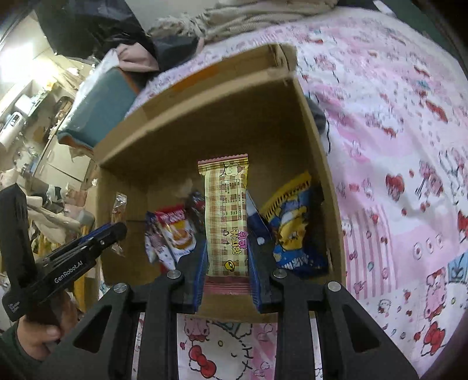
In the real world, how long is the yellow checked packet (centimetres)? No need to be exact.
8 centimeters or so.

How wide is the yellow checked packet where the fingers would close on it (centimetres)? No need to be exact.
Around 3 centimeters, I'd say.

From the box at (246, 103), how far is the yellow checked packet at (225, 174) (centimetres)? No need to be exact.
approx 8 centimeters

Which one is closer to the lens, the yellow checked packet or the box, in this image?
The yellow checked packet is closer.

